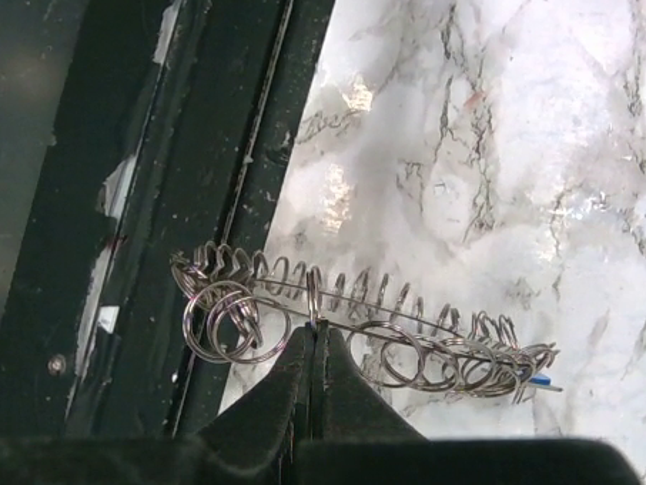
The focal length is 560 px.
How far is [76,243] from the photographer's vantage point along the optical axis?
1.127 ft

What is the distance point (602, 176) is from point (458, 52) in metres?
0.10

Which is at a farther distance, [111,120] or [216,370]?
[111,120]

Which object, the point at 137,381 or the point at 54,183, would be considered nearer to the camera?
the point at 137,381

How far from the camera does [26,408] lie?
34.0 centimetres

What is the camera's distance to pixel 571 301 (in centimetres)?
27.9

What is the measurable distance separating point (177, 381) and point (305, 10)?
0.23 m

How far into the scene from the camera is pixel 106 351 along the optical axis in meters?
0.34

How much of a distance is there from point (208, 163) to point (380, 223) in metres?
0.11

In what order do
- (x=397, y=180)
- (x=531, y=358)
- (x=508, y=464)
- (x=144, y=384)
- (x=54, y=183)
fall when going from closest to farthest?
(x=508, y=464), (x=531, y=358), (x=397, y=180), (x=144, y=384), (x=54, y=183)

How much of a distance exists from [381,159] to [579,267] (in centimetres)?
11.8

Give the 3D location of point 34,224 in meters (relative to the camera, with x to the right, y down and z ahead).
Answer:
(-0.178, -0.011, 0.351)

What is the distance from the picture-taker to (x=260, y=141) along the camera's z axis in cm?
32.9

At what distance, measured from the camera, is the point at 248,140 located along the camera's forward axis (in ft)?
1.08

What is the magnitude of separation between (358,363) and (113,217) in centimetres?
17.0

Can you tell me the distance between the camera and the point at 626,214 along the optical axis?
10.94 inches

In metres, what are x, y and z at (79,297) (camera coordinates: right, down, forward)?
(-0.146, 0.033, 0.339)

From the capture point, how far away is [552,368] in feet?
0.91

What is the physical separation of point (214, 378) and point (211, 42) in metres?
0.20

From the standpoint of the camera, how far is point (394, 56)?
0.31 meters

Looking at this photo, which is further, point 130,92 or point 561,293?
point 130,92

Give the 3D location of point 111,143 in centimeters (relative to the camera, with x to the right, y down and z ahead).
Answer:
(-12.7, -6.0, 34.5)

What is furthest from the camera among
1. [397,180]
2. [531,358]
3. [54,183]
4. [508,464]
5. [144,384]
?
[54,183]
